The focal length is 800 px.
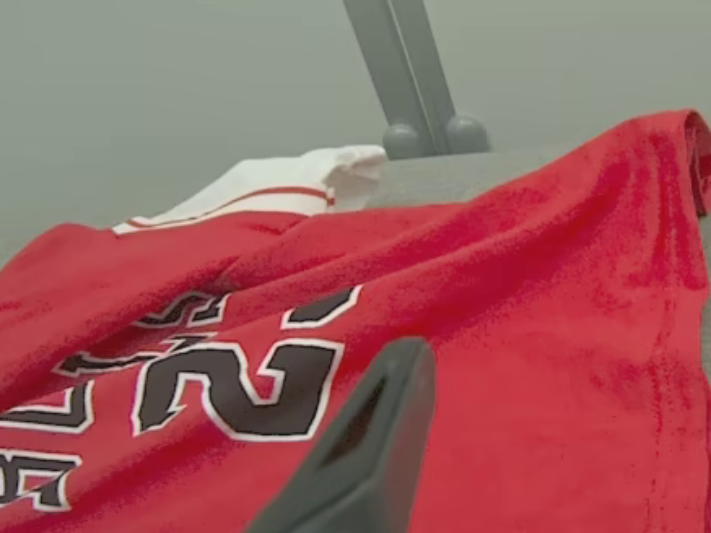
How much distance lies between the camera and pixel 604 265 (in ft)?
1.034

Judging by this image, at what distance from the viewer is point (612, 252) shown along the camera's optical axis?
0.316 metres

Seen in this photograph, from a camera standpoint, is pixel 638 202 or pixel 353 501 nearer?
pixel 353 501

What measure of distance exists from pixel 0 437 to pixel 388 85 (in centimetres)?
56.5

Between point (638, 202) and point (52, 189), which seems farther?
point (52, 189)

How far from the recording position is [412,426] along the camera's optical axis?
98mm

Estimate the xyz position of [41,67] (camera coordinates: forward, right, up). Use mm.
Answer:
(941, -315, 206)

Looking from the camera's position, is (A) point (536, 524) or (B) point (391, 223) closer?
(A) point (536, 524)

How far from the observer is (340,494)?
0.085 m

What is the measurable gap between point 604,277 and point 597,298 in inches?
0.40

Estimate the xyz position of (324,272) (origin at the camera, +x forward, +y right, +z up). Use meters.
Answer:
(0.355, -0.011, -0.003)

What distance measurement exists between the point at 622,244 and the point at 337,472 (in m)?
0.255

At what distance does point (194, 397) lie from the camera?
328mm

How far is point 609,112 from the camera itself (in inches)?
29.83

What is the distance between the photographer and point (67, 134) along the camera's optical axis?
0.987 meters

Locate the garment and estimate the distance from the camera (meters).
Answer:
[256,447], 0.313 meters

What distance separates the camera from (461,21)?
0.758 metres
